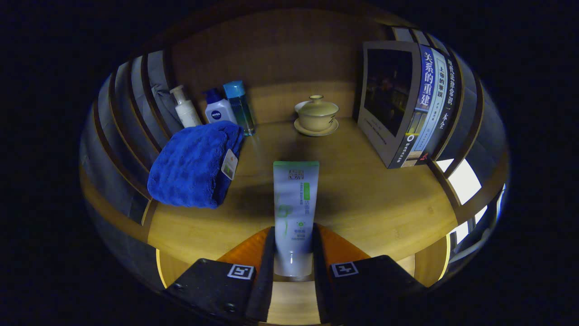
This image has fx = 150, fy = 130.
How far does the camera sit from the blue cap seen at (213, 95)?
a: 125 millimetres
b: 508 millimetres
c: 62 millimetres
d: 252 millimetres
d
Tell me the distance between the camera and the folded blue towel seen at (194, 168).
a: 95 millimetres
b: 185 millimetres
b
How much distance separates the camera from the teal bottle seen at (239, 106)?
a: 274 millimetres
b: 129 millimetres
a
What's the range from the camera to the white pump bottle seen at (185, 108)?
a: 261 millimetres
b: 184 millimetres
a
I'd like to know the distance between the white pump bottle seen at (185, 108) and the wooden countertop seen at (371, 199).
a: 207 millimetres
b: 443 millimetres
b
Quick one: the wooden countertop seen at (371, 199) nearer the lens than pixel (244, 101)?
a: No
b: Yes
b
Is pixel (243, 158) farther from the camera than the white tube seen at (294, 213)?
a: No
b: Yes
b
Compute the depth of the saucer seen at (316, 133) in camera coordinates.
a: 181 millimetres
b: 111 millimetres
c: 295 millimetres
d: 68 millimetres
c
